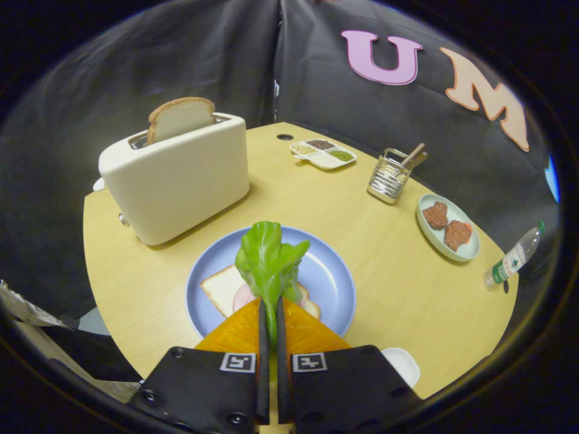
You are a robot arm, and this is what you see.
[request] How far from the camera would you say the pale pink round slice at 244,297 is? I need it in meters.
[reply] Roughly 0.207 m
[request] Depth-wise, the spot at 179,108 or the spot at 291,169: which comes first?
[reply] The spot at 179,108
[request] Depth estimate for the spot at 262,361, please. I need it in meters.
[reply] Roughly 0.064 m
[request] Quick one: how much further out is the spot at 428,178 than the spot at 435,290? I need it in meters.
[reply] Roughly 0.308 m
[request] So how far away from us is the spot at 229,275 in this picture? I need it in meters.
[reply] Roughly 0.224 m
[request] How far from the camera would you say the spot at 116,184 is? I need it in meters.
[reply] Roughly 0.159 m
